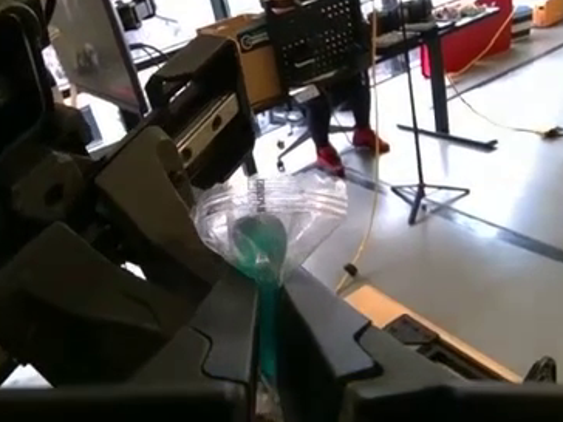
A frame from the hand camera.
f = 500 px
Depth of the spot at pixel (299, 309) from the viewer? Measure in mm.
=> 81 mm
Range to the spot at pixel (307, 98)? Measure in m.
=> 2.337 m
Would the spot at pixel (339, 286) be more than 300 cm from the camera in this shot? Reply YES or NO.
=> NO
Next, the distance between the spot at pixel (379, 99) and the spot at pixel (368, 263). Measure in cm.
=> 177.1 cm
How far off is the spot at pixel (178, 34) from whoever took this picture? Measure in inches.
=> 135.8 in
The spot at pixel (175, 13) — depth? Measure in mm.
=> 3435 mm
